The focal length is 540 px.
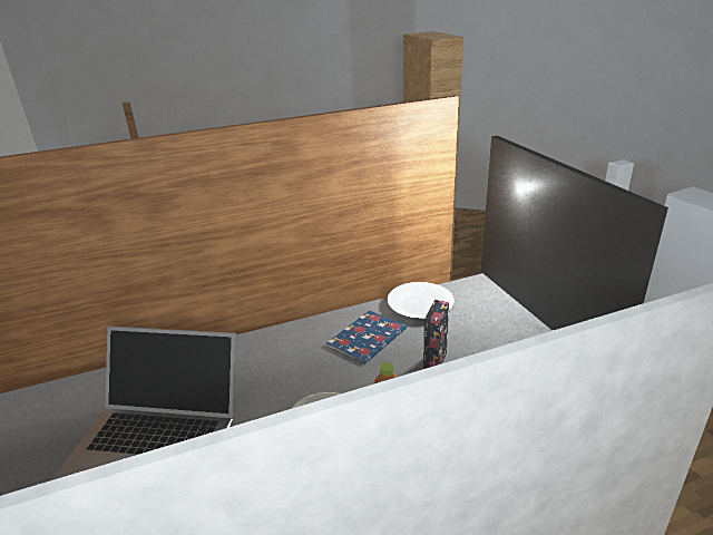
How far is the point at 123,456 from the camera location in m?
1.16

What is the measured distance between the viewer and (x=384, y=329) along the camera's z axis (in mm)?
1522

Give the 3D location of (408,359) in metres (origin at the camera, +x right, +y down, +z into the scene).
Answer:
(0.137, 0.243, 1.418)

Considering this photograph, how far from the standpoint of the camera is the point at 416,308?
1619 millimetres

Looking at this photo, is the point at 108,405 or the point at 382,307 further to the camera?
the point at 382,307

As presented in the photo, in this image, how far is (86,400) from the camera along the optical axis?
133.4 centimetres

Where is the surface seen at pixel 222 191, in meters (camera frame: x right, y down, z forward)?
(-0.398, -0.226, 1.591)

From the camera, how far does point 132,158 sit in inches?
57.49

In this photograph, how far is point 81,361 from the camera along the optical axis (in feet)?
5.49

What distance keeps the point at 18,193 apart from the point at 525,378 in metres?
1.33

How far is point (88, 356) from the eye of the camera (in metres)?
1.67

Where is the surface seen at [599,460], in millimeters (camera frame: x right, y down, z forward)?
(463, 368, 1021)

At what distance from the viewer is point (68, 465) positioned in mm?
1144

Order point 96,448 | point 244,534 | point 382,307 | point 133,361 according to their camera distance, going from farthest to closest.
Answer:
1. point 382,307
2. point 133,361
3. point 96,448
4. point 244,534

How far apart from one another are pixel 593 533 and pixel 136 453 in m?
1.00

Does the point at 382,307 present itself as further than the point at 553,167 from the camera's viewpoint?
Yes

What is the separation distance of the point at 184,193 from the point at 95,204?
0.779ft

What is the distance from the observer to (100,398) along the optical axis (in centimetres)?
133.9

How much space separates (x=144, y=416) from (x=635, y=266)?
3.822 ft

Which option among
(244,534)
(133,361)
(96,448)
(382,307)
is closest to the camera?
(244,534)

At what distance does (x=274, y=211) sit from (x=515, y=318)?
796 millimetres

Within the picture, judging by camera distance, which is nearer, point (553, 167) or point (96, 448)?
point (96, 448)

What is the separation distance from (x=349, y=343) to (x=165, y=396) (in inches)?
19.15
